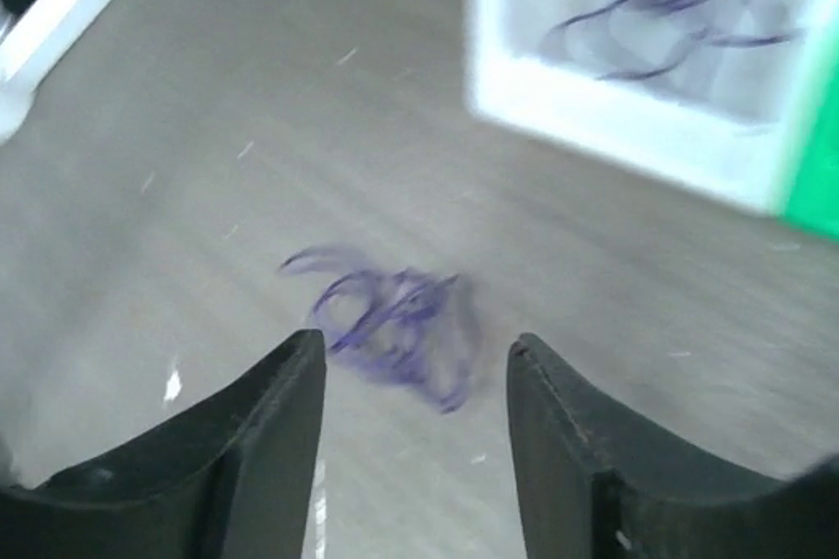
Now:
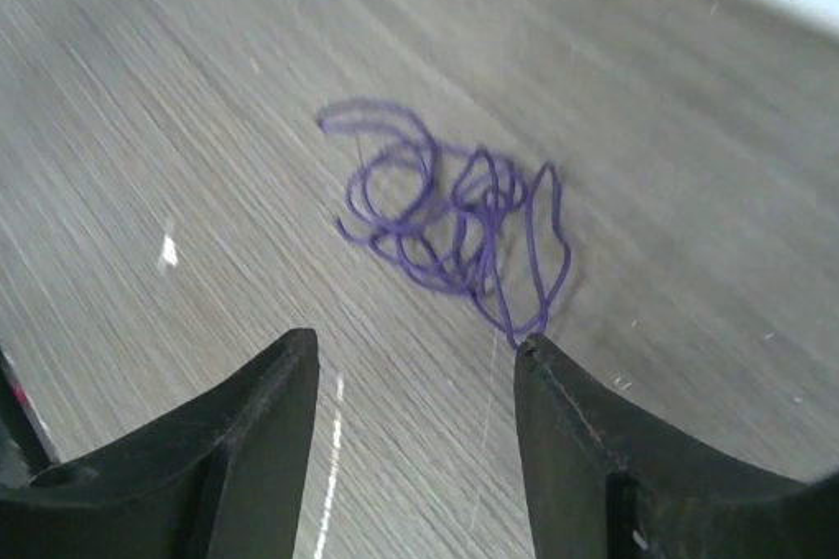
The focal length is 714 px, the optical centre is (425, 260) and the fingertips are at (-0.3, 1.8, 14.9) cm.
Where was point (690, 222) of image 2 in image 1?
[562, 304]
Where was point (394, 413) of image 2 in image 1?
[363, 485]
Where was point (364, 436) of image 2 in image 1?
[342, 508]
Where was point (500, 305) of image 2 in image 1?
[434, 386]
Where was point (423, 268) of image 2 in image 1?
[373, 367]
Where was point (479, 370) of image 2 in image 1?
[424, 441]
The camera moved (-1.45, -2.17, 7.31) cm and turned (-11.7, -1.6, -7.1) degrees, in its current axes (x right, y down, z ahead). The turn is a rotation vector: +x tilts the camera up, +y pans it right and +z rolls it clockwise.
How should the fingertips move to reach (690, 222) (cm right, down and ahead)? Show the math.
In image 1: (562, 304)
Lens distortion: small
With the camera's turn undone = (562, 304) rotated by (11.7, 1.6, 7.1) degrees = (586, 176)
Parallax in x = 586 - 690 = -104 px
Pixels from centre = 586 - 425 = 161 px
Depth = (focal length × move right - pixels from centre × move ahead) / parallax = (714 × (-1.45) - 161 × 7.31) / (-104) = (-1035.3 - 1176.91) / (-104) = -2212.21 / (-104) = 21.3 cm
Right of the camera = (x - centre x) × depth / focal length = (690 - 425) × 21.3 / 714 = 7.9 cm
Down from the camera = (y - centre y) × depth / focal length = (222 - 260) × 21.3 / 714 = -1.1 cm
From the fingertips = (right, down, depth) - fingertips = (7.9, -1.1, 21.3) - (-0.3, 1.8, 14.9) = (8.2, -2.9, 6.4) cm
Would the fingertips close on that exact spot? no
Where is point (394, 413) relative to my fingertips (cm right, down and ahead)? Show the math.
In image 1: (363, 485)
Lens distortion: small
With the camera's turn undone = (363, 485) rotated by (11.7, 1.6, 7.1) degrees = (368, 325)
Parallax in y = 325 - 413 = -88 px
Pixels from centre = 325 - 260 = 65 px
Depth = (focal length × move down - pixels from centre × move ahead) / parallax = (714 × (-2.17) - 65 × 7.31) / (-88) = (-1549.38 - 475.15) / (-88) = -2024.53 / (-88) = 23.0 cm
Right of the camera = (x - centre x) × depth / focal length = (394 - 425) × 23.0 / 714 = -1.0 cm
Down from the camera = (y - centre y) × depth / focal length = (413 - 260) × 23.0 / 714 = 4.9 cm
From the fingertips = (right, down, depth) - fingertips = (-1.0, 4.9, 23.0) - (-0.3, 1.8, 14.9) = (-0.7, 3.1, 8.1) cm
Would the fingertips close on that exact spot? no
